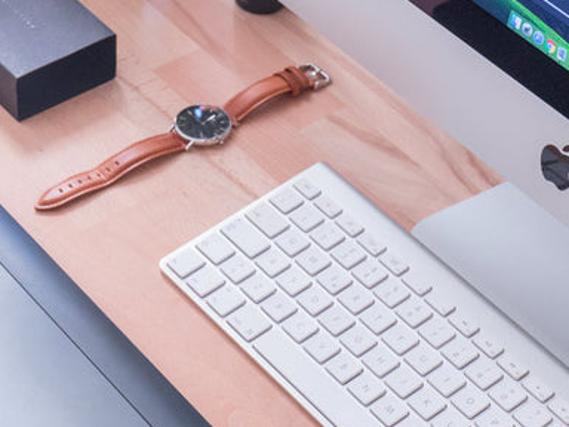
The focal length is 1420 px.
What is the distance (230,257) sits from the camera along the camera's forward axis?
0.97m

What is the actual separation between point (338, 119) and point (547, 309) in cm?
23

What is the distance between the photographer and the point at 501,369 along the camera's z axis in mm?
908

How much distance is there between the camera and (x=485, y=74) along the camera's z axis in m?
0.92

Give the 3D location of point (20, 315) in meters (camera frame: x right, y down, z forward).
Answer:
(-0.17, 0.06, 0.90)

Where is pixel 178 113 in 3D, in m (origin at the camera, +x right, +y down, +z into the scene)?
(-0.08, -0.07, 1.07)

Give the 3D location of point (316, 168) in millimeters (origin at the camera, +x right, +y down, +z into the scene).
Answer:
(23, -32, 1024)

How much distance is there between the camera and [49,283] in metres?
0.93

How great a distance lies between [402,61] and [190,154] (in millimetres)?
179

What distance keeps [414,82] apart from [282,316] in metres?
0.18

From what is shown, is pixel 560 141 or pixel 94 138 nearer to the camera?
pixel 560 141

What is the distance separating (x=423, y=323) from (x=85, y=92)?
1.09ft

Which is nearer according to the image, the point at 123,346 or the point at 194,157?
the point at 123,346

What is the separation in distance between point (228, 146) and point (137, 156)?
7cm

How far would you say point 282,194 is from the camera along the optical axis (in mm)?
1004

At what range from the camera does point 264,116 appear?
3.58ft

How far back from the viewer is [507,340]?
92 centimetres

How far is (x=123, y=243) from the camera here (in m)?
0.99

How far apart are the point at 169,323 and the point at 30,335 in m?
0.10

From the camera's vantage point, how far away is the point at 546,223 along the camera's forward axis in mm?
1018

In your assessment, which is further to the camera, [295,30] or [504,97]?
[295,30]
